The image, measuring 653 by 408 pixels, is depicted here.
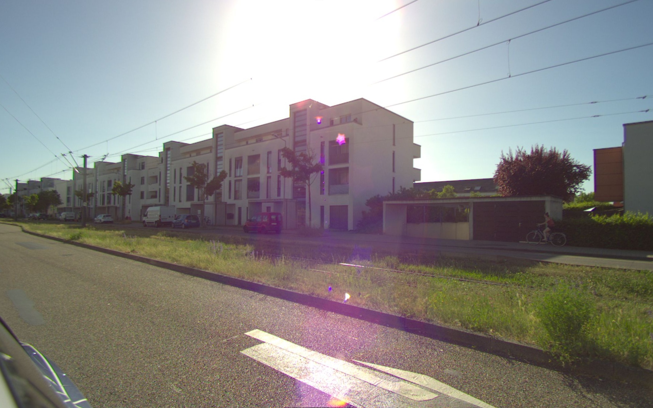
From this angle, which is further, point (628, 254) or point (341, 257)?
point (628, 254)

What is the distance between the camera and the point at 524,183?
79.8 feet

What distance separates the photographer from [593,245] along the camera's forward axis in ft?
54.7

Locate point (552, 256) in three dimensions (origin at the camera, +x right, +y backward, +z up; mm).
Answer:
(8527, -12501, -1916)

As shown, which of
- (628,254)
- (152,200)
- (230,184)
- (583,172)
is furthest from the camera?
(152,200)

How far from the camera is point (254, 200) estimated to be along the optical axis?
116 feet

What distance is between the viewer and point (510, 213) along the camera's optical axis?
1949 cm

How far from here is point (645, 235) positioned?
15427mm

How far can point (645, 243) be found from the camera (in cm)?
1547

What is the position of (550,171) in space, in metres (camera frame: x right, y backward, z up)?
(15.82, -23.42, 2.14)

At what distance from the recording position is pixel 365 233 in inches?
1083

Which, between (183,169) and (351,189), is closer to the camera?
(351,189)

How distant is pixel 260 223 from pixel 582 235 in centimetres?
2091

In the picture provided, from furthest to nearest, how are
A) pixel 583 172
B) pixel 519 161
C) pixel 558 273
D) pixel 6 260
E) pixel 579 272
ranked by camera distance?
1. pixel 519 161
2. pixel 583 172
3. pixel 6 260
4. pixel 579 272
5. pixel 558 273

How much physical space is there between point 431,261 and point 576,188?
2072 cm

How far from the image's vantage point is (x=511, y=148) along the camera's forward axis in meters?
27.2

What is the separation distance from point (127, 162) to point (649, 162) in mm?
74873

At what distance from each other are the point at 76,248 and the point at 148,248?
417cm

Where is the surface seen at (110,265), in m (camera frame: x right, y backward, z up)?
(-5.52, -8.85, -1.58)

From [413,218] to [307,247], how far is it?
1570 centimetres

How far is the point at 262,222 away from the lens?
27497 millimetres

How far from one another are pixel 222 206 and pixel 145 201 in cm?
3239

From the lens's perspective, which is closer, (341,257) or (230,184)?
(341,257)
